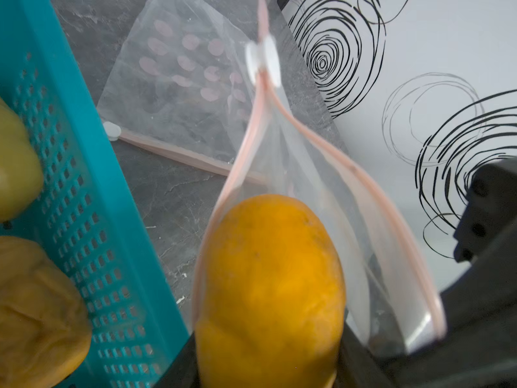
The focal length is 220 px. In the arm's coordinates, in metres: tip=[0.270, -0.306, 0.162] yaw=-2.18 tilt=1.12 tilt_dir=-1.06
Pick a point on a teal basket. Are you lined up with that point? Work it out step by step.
Teal basket: at (83, 221)
Spot straight below the gripper: (156, 317)
Gap right in the picture ≈ -0.074 m
Gap up in the picture ≈ 0.046 m
Picture right, in the arm's axes = (cos(yaw), sin(yaw)) = (cos(-2.18), sin(-2.18)) = (-0.572, -0.820)
Picture up, in the arm's axes = (-sin(yaw), cos(yaw)) = (0.820, -0.572)
Move = gap right × picture right + gap up × picture up = -0.074 × (-0.572, -0.820) + 0.046 × (0.820, -0.572) = (0.080, 0.034) m
New position = tip + move = (0.270, -0.306) + (0.080, 0.034) = (0.350, -0.272) m
Distance to move = √(0.080² + 0.034²) = 0.087 m
Lined up (within 0.02 m)? 0.087 ≥ 0.02, so no
